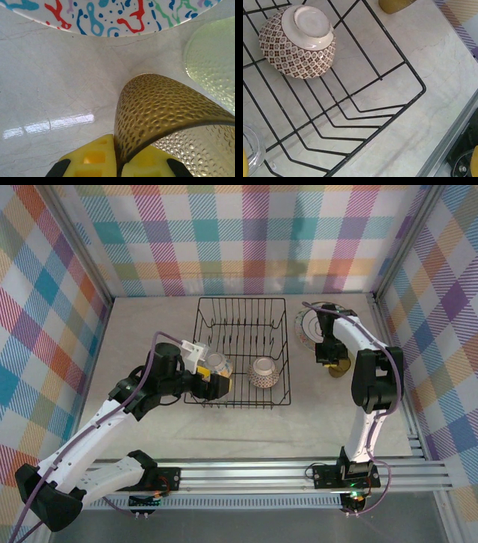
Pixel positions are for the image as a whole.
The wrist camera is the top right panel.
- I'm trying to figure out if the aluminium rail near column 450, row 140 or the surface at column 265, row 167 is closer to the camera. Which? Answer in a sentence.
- The nearer to the camera, of the aluminium rail near column 450, row 140 and the surface at column 265, row 167, is the surface at column 265, row 167.
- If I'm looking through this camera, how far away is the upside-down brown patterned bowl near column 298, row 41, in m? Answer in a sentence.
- Along the camera's viewing axis, the upside-down brown patterned bowl near column 298, row 41 is 0.284 meters out.
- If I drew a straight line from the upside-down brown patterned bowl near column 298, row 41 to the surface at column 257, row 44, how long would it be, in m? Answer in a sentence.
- The real-world distance between the upside-down brown patterned bowl near column 298, row 41 and the surface at column 257, row 44 is approximately 0.094 meters.
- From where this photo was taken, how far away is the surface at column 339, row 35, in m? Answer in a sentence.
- In this image, the depth of the surface at column 339, row 35 is roughly 0.422 meters.
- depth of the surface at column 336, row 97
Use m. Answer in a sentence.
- In this image, the depth of the surface at column 336, row 97 is roughly 0.374 meters.
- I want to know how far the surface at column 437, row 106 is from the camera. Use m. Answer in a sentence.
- The surface at column 437, row 106 has a depth from the camera of 0.494 meters.
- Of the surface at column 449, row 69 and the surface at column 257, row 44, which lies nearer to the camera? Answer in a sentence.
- Of the surface at column 449, row 69 and the surface at column 257, row 44, the shallower in depth is the surface at column 257, row 44.
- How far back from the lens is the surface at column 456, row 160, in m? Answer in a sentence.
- In this image, the depth of the surface at column 456, row 160 is roughly 0.440 meters.
